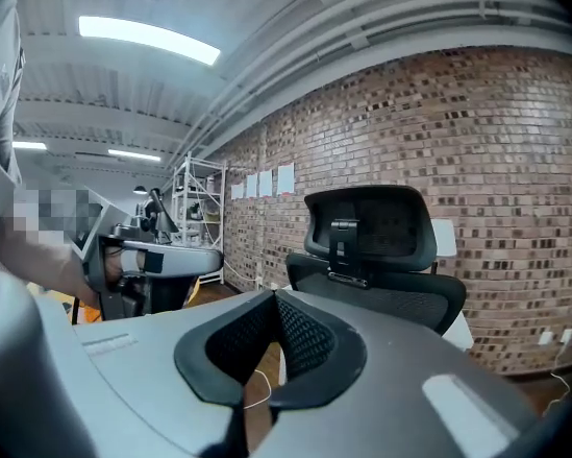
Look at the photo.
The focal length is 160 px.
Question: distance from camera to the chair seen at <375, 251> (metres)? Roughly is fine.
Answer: 0.32 m.

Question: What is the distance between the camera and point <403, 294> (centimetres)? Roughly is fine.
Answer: 28 cm.

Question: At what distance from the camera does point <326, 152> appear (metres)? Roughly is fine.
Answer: 1.17 m.

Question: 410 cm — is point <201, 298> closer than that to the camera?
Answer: Yep.

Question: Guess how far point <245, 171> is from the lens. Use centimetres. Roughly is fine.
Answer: 189 cm.

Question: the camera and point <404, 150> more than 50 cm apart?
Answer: Yep.

